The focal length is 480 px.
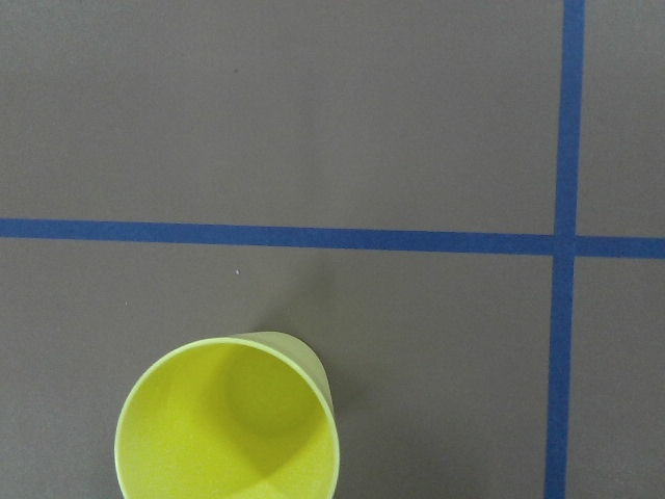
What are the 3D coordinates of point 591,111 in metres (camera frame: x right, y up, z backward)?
(0.123, 0.067, -0.230)

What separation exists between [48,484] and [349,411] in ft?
0.537

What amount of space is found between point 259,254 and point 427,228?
0.084 metres

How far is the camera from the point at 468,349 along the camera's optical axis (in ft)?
0.774

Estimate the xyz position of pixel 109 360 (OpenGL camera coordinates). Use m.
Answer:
(-0.115, -0.055, -0.248)

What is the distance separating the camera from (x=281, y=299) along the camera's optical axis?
0.793 feet

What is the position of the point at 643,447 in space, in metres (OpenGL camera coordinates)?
(0.150, -0.094, -0.231)

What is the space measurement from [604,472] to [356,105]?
0.705ft

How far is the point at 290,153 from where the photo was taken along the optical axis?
0.787 feet

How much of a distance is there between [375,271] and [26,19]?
0.222 m

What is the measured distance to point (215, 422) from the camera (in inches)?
8.81

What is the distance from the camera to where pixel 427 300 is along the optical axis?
0.237 metres

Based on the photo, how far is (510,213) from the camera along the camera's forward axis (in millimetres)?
233

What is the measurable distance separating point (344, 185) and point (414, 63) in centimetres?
6.8

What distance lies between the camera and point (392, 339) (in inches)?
9.38

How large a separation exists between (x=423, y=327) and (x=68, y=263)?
18.4 cm

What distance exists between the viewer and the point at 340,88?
238mm

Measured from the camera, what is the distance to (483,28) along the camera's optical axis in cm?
23.2
